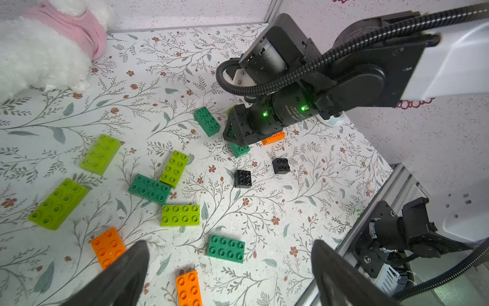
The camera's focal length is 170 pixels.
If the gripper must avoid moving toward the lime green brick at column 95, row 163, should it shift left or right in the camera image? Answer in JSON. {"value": "right"}
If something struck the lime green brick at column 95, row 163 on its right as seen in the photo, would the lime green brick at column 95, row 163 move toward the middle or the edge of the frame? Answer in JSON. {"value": "the edge"}
